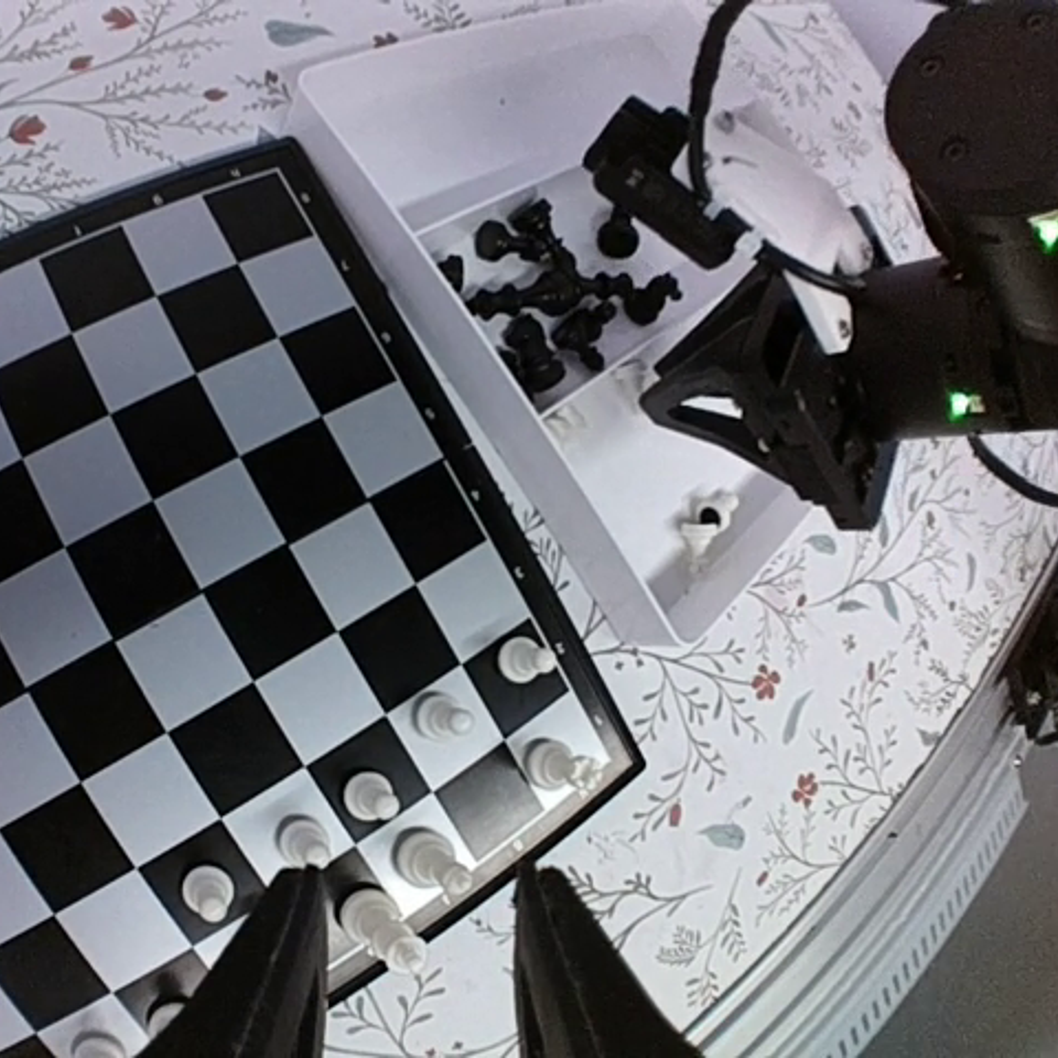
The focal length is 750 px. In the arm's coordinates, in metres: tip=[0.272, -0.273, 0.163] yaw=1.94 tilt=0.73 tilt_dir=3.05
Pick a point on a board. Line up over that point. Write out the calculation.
Board: pixel (51, 552)
Spot straight below the gripper: (258, 768)
Gap right in the image ≈ -0.066 m
Gap up in the image ≈ 0.064 m
Image right, in the arm's axes = (cos(yaw), sin(yaw)) = (cos(1.94), sin(1.94)) = (-0.361, 0.933)
Image up, in the arm's axes = (-sin(yaw), cos(yaw)) = (-0.933, -0.361)
Move = gap right × image right + gap up × image up = -0.066 × (-0.361, 0.933) + 0.064 × (-0.933, -0.361) = (-0.036, -0.085) m
New position = tip + move = (0.272, -0.273) + (-0.036, -0.085) = (0.236, -0.358) m
Length of the move = √((-0.036)² + (-0.085)²) = 0.092 m
Lined up to begin with (within 0.02 m)? 0.092 ≥ 0.02, so no
